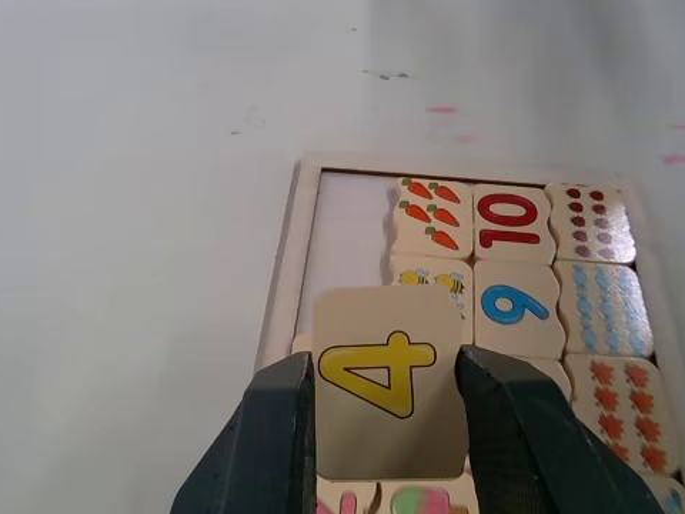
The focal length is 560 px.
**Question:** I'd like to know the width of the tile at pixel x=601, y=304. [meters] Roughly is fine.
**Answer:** 0.03 metres

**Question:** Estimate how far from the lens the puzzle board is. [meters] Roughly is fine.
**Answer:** 0.20 metres

